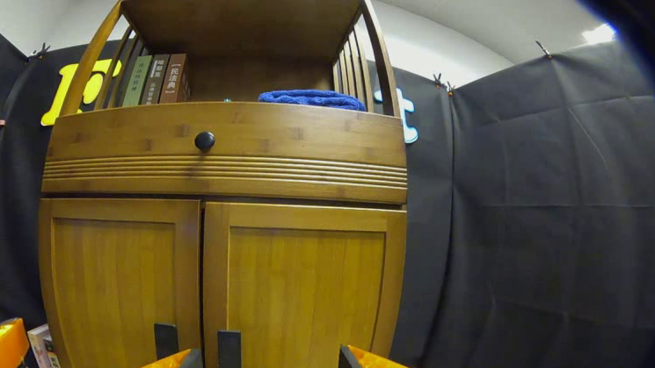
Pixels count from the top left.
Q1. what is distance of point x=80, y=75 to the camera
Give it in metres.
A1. 0.318 m.

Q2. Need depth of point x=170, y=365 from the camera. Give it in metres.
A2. 0.093 m.

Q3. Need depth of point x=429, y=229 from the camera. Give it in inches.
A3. 43.7 in.

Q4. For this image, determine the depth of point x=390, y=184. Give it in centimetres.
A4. 39.3 cm.

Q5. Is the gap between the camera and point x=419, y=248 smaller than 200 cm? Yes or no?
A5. Yes.

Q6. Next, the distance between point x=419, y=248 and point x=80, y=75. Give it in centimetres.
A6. 121.3 cm.

